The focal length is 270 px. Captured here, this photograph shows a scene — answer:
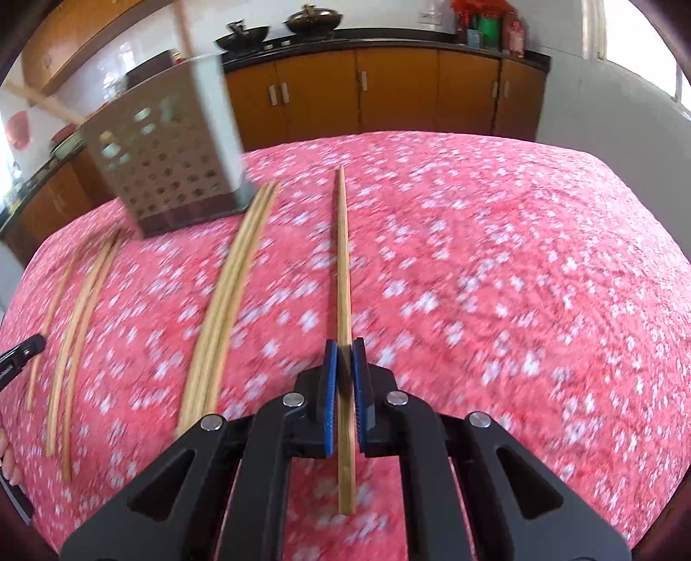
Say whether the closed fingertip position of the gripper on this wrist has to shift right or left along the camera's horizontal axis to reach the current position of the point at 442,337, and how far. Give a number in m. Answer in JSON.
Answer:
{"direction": "right", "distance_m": 0.049}

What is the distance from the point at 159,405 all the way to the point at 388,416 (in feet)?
0.426

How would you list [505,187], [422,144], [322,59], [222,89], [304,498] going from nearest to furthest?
[304,498]
[222,89]
[505,187]
[422,144]
[322,59]

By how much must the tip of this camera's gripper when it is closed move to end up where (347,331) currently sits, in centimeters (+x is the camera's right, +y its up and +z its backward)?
(0.0, 1.1, -0.5)

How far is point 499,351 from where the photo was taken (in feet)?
0.393

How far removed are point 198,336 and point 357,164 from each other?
0.216 meters

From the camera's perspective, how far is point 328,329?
0.462 feet

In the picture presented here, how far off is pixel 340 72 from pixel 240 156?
1160 mm

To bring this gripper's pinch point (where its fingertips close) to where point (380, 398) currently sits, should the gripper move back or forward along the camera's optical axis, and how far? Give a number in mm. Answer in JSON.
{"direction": "back", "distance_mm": 47}

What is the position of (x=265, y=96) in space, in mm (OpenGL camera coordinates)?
(-386, 894, -1028)

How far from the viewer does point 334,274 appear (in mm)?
165

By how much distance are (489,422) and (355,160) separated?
0.865ft

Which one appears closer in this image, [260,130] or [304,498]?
[304,498]

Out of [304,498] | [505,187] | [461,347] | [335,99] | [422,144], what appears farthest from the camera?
[335,99]

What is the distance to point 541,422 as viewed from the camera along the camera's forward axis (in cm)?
9.2

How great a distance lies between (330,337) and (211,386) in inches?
2.77

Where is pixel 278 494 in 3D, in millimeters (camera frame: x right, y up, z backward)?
(-15, -48, -44)

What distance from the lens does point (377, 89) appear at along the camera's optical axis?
106.1 centimetres

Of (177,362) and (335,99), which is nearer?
(177,362)

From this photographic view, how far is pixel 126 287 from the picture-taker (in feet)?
0.569

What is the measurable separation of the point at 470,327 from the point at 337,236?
10.6cm

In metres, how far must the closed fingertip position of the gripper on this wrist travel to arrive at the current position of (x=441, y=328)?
0.051

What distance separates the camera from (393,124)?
1.221 metres

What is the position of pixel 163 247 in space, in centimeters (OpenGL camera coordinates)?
(-16.6, 3.1, -20.1)

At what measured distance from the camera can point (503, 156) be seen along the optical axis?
0.270m

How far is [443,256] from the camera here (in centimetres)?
16.7

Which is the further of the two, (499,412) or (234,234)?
(234,234)
